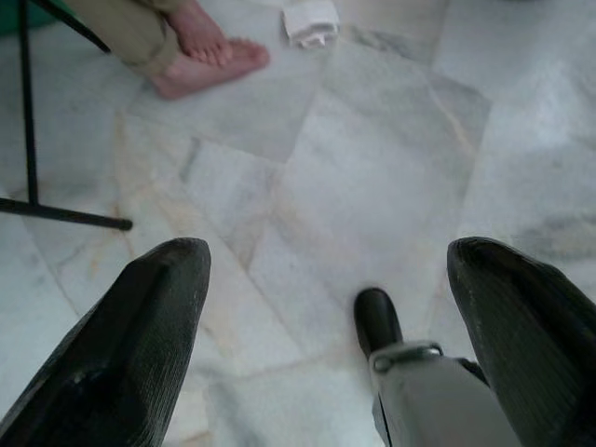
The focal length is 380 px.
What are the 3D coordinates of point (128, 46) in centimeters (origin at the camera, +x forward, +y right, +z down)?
(63.4, -28.7, -29.6)

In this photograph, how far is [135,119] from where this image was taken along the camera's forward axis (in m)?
0.82

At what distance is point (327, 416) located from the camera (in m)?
0.62

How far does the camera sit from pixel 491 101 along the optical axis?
702mm

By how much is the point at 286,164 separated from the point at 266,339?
1.061 ft

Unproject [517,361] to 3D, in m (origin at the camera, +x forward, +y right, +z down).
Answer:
(0.072, 0.042, 0.027)

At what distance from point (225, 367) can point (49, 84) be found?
76.2 cm

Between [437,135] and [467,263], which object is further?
[437,135]

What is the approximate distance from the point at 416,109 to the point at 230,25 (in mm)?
445

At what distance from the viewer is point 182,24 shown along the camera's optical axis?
71.0 cm

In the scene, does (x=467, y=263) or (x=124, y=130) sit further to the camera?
(x=124, y=130)

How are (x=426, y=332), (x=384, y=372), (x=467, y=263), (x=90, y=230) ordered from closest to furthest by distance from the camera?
(x=467, y=263)
(x=384, y=372)
(x=426, y=332)
(x=90, y=230)

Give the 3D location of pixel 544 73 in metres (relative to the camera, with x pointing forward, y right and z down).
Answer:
(0.709, 0.464, -0.282)

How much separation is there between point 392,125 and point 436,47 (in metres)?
0.19

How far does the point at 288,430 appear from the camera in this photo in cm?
62.4

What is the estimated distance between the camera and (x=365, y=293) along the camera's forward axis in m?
0.64

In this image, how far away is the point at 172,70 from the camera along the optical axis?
2.363 ft

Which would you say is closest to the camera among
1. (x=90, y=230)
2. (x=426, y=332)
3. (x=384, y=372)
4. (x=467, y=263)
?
(x=467, y=263)

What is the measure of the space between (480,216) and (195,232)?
1.710 ft

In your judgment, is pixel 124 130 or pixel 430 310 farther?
pixel 124 130

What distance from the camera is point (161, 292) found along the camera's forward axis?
6.9 centimetres

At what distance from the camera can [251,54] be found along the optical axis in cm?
77.2

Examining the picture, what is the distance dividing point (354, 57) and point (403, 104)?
145mm
